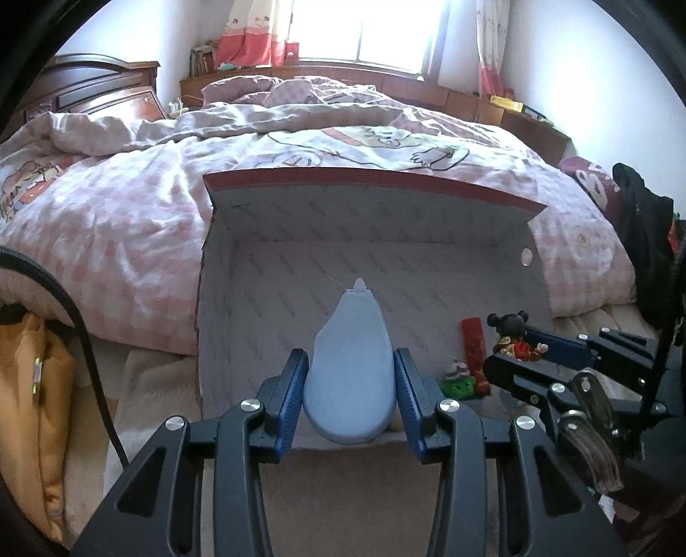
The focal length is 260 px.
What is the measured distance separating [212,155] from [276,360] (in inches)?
11.33

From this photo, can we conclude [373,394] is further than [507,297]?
No

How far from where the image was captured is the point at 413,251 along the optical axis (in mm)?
241

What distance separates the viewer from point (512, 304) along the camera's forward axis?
0.237m

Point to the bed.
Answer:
(128, 205)

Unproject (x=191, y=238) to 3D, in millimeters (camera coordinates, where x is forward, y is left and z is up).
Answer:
(207, 144, 45)

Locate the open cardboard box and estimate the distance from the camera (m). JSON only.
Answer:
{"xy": [299, 266], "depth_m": 0.219}

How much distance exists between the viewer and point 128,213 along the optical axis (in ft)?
0.625

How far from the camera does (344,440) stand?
8.9cm

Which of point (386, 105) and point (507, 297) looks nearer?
point (507, 297)

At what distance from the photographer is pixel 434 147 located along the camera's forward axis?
13.35 inches

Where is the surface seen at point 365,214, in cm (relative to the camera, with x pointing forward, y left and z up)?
(19.9, -1.3, 5.7)

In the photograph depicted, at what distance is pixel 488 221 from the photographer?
21.0 centimetres

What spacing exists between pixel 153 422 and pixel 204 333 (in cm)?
11.0

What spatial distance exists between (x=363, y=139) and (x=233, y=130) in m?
0.220

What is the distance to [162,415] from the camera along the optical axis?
16.0 centimetres

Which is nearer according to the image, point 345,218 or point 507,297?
point 345,218

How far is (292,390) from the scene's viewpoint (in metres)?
0.088

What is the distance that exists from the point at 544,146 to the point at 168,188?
257.6 cm
